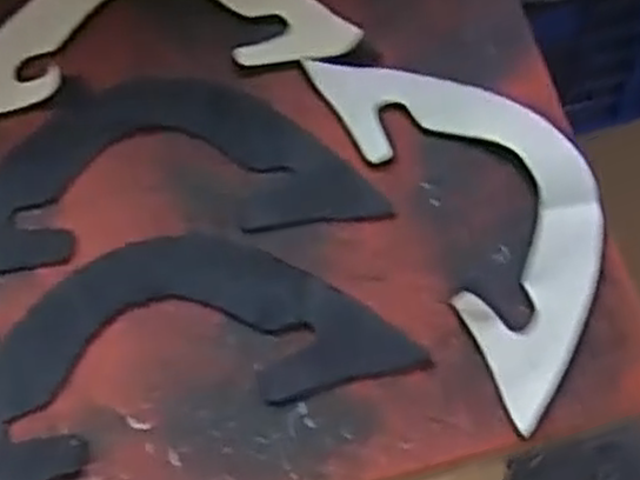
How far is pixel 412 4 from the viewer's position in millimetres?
576

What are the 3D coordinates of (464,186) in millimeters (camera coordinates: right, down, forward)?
(87, -32, 505)

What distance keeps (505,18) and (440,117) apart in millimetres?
95

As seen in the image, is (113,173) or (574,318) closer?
(574,318)

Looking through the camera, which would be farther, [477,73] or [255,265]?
[477,73]

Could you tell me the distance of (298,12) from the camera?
56.4 cm

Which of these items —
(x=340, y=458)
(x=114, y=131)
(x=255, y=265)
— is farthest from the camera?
(x=114, y=131)

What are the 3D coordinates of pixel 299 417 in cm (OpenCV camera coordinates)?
(-1.0, 9.4, 45.2)

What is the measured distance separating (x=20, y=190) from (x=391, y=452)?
268mm

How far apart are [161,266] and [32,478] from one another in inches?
5.10

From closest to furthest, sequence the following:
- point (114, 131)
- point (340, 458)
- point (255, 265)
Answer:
point (340, 458) → point (255, 265) → point (114, 131)

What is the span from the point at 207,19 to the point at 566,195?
0.262m

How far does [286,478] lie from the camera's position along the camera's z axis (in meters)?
0.437

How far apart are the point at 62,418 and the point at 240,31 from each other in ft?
0.874

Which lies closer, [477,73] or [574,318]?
[574,318]

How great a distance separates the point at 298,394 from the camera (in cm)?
45.7

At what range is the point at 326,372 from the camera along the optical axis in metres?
0.461

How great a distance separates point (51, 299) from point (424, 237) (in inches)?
8.38

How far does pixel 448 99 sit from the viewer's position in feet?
1.752

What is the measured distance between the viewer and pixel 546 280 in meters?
0.471

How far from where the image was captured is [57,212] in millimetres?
518

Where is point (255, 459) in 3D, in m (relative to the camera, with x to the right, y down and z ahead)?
(-0.033, 0.114, 0.444)

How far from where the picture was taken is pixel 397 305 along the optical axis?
1.559 ft
